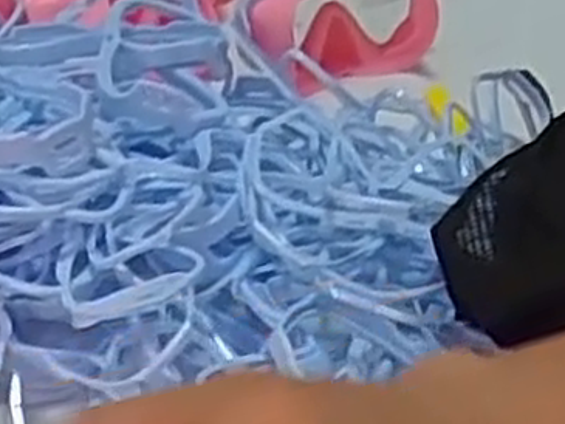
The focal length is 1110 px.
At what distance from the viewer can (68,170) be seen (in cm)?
56.1

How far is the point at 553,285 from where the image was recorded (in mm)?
467

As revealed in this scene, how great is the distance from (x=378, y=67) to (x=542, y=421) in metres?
0.57

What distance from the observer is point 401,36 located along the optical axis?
2.778 ft

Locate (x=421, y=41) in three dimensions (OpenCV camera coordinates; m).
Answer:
(0.102, -0.125, 0.834)

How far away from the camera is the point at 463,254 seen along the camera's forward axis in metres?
0.51

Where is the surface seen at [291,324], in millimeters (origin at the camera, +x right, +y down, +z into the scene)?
(4, 53, 522)

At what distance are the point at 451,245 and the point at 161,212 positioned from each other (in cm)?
15.5

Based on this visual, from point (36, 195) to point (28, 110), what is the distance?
74mm

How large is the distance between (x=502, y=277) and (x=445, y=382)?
17.6cm

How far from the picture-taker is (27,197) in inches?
22.01

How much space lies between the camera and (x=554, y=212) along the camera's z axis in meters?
0.49

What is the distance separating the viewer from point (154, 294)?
0.54 meters

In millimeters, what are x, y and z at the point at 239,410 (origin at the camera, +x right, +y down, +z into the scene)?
(-10, 46, 252)

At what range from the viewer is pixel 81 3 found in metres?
0.77

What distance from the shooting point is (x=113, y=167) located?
57.3cm

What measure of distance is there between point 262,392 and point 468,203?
0.987ft
